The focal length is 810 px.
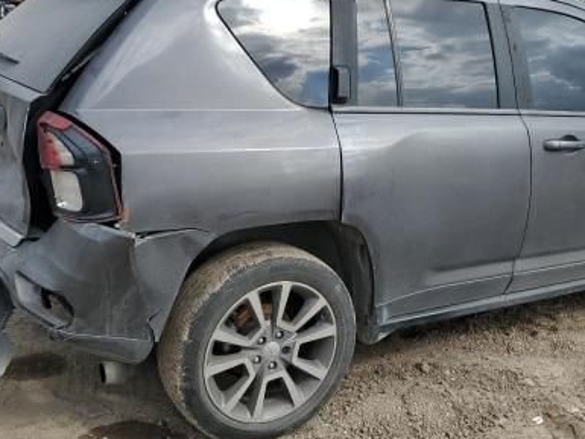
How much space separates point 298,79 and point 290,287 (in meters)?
0.79

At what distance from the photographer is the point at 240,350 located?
10.1ft

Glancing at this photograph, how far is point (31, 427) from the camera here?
3.25 meters

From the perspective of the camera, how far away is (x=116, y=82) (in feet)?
9.07

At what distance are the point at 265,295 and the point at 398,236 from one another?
589mm

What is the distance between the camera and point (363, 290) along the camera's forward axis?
331 centimetres

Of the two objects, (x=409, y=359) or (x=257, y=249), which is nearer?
(x=257, y=249)

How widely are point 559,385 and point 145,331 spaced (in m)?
1.96

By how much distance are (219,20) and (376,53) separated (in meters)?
0.67

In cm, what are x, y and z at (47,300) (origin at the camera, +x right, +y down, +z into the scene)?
(-86, 28, 291)

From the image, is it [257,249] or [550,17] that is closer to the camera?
[257,249]

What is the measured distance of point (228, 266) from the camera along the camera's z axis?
115 inches

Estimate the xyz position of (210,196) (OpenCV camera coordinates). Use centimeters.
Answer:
(-28, -8, 281)

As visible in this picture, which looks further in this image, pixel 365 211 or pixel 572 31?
pixel 572 31

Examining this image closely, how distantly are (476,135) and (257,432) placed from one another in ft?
4.86

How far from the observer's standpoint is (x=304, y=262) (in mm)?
3044

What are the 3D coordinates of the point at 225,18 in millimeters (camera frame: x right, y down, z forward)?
(-245, -736, 2951)

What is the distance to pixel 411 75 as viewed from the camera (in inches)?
129

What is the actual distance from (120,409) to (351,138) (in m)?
1.47

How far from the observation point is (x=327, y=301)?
3.15 meters

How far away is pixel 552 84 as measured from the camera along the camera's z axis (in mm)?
3636

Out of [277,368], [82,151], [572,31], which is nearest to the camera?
[82,151]

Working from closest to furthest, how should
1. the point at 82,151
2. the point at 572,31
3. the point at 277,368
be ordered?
the point at 82,151 → the point at 277,368 → the point at 572,31
